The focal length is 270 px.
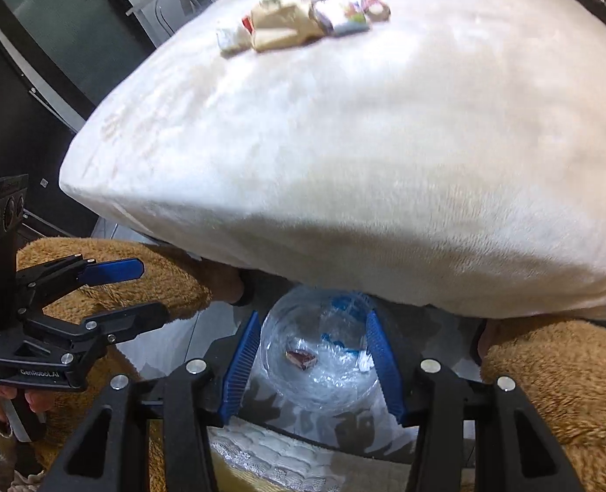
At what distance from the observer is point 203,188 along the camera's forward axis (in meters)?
0.233

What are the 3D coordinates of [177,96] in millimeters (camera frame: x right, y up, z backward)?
(-158, 187, -272)

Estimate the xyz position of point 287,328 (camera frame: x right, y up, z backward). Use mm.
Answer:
(-34, -176, -552)

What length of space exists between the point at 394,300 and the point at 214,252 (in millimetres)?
229

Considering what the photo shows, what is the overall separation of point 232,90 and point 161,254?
0.304 m

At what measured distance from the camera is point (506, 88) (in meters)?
0.144

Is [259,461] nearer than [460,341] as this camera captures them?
Yes

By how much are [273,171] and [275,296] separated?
0.497 meters

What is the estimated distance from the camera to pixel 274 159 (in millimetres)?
206

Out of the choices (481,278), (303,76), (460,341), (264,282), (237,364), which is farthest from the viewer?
(264,282)

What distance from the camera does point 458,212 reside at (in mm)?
154

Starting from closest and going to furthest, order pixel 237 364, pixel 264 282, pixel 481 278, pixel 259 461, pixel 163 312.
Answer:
pixel 237 364, pixel 163 312, pixel 481 278, pixel 259 461, pixel 264 282

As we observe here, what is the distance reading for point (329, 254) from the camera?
231 millimetres

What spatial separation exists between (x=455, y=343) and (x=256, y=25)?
0.660m

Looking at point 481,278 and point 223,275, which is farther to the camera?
point 223,275

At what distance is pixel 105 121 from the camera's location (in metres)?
0.335

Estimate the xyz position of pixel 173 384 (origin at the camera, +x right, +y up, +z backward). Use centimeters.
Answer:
(-3.9, -4.1, -6.7)

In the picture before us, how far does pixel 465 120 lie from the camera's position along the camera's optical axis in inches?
6.06

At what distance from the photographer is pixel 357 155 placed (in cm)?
18.0

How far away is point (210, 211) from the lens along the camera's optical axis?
0.240 metres

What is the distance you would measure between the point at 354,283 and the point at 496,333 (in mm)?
253

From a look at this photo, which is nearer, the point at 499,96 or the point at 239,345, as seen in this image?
the point at 239,345
